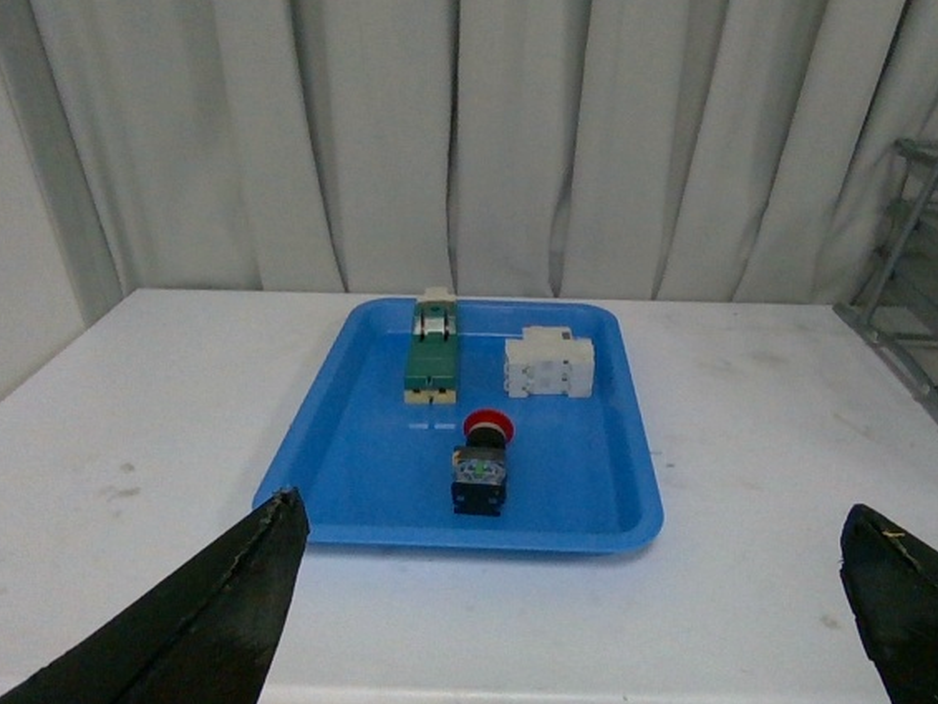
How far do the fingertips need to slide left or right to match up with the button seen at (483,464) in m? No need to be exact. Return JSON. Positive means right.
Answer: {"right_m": -0.02}
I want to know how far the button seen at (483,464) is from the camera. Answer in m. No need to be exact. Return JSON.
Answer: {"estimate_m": 0.46}
